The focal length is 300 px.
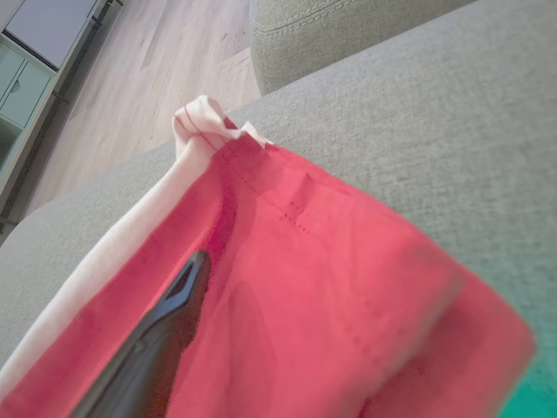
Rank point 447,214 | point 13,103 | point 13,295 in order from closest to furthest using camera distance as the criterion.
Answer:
point 447,214
point 13,295
point 13,103

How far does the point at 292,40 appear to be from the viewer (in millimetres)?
285

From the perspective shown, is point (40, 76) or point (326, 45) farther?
point (40, 76)

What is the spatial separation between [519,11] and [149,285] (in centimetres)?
16.7

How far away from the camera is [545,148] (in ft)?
0.25

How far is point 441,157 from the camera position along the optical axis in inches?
3.57

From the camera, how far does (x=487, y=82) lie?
0.317ft

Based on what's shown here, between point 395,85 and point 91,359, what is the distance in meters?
0.16

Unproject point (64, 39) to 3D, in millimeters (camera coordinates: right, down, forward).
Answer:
(-1378, -1099, 1878)

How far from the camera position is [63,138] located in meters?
1.71

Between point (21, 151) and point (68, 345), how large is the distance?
200.3 centimetres

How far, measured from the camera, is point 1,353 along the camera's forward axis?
0.20 metres

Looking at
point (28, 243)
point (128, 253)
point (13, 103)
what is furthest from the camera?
point (13, 103)

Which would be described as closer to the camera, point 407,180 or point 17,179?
point 407,180

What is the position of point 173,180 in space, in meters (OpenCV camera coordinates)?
(-0.041, -0.011, 0.113)

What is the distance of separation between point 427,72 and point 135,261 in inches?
5.15

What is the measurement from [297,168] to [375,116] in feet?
0.11

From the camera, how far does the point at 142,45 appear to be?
1607 millimetres

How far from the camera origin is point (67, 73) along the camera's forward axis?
2039 millimetres

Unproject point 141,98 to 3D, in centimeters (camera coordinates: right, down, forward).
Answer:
(-59.1, -47.7, 128.1)

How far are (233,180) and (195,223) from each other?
0.02 metres

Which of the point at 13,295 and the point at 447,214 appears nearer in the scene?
the point at 447,214

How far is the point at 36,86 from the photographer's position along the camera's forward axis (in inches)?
66.48
